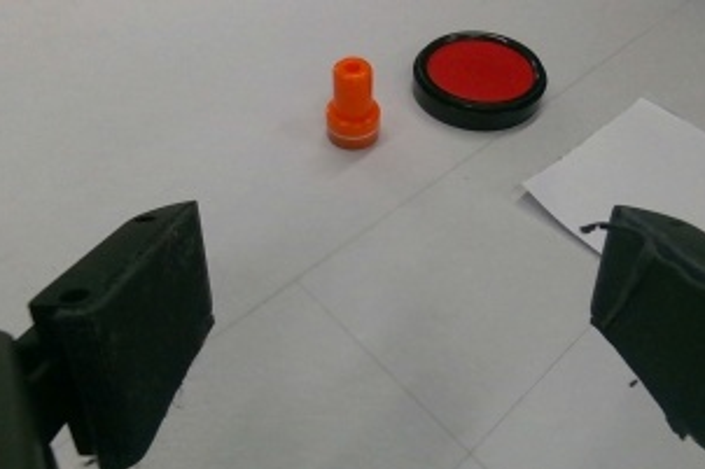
The physical width of the orange knob at (353, 108) comes out to 0.023 metres.
The span of the orange knob at (353, 108) along its longest direction is 0.039 metres.
